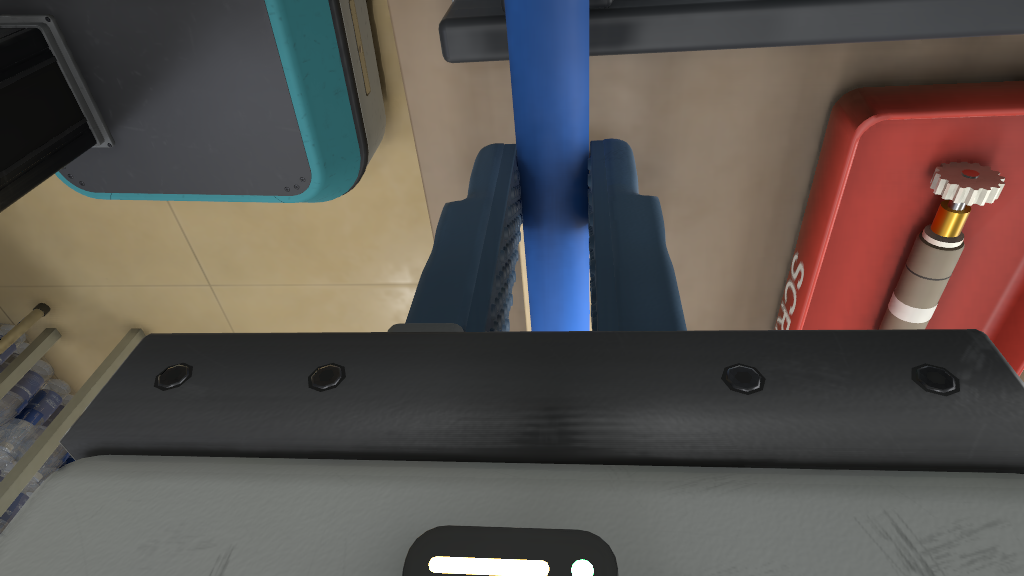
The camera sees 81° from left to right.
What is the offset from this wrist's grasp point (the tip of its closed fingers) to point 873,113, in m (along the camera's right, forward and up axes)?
(0.121, 0.061, 0.034)

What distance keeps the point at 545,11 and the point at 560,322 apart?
8.4 centimetres

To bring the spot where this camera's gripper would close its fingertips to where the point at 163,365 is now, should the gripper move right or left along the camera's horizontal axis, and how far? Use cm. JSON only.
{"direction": "left", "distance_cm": 5.8}

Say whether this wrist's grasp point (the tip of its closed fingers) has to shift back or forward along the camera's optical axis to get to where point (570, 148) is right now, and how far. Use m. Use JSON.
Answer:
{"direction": "back", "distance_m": 0.019}

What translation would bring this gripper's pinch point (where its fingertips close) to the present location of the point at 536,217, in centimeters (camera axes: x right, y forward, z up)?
(-0.5, -0.7, -1.2)

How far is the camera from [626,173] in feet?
0.45

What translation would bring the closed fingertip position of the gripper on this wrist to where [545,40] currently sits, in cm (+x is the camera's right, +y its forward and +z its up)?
(-0.5, -3.5, 2.1)

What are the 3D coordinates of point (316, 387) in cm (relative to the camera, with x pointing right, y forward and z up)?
(-2.4, 7.5, -1.2)

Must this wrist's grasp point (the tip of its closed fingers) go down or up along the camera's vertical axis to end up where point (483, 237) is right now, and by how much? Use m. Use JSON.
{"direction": "down", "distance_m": 0.020}

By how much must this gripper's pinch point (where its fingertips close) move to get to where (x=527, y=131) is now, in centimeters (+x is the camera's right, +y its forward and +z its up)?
(-0.8, -2.1, 0.6)

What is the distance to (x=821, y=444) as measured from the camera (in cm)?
6.2

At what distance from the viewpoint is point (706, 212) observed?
28.5 centimetres

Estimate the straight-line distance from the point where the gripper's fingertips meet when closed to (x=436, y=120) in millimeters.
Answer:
125

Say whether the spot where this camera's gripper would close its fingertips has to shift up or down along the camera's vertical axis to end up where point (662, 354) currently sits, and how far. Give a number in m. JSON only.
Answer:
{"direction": "down", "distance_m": 0.038}

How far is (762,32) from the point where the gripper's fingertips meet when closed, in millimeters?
72

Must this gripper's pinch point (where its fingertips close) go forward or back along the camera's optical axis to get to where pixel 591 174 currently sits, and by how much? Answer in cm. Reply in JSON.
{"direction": "back", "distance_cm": 2.1}

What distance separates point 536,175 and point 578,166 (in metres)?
0.01

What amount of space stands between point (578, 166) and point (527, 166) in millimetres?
12

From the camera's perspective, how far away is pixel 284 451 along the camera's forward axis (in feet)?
0.23

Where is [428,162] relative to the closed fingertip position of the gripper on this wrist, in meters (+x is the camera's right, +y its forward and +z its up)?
(-0.050, 0.121, 0.029)
